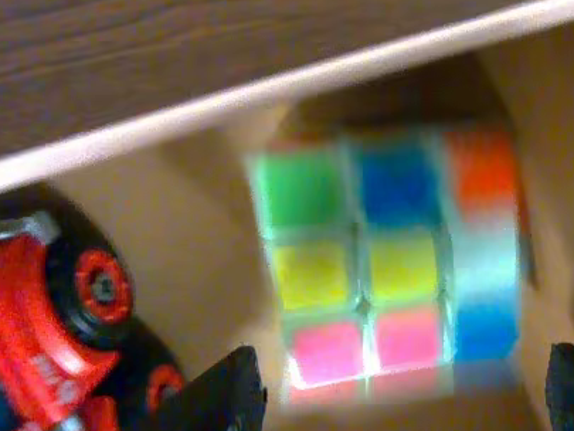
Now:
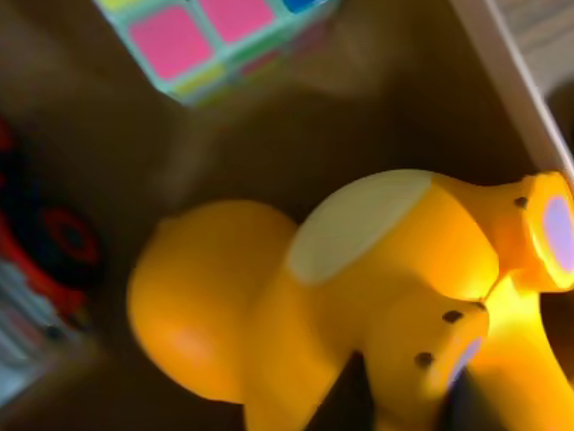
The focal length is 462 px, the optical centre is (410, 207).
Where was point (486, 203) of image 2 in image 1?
out of view
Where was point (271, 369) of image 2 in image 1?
out of view
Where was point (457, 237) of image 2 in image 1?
out of view
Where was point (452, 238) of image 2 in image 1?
out of view
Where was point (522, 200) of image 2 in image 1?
out of view
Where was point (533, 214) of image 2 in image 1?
out of view
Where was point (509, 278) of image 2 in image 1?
out of view
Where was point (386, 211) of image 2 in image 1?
out of view
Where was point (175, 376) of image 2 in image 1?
out of view
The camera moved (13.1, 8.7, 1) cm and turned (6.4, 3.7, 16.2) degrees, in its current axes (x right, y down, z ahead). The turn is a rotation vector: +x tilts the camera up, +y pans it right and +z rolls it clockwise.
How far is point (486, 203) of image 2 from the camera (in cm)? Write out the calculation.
Match in image 1: out of view, so can't triangulate
Depth ~ 9.8 cm
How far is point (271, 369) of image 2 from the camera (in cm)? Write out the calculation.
Match in image 1: out of view, so can't triangulate
Depth ~ 9.7 cm
